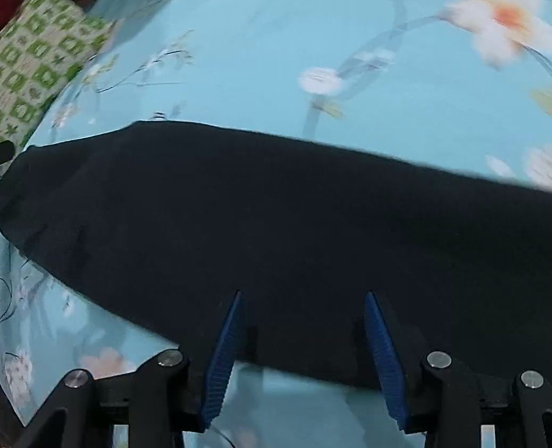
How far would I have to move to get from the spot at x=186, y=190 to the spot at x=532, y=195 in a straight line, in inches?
About 8.0 inches apart.
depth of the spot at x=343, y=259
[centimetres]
Maybe 15.8 centimetres.
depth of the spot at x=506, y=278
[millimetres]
It's about 125 millimetres away.
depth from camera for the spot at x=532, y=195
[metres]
It's about 0.131 metres away.
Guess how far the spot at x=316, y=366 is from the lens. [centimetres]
About 14.8 centimetres from the camera.
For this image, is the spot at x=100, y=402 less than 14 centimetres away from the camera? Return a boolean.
true
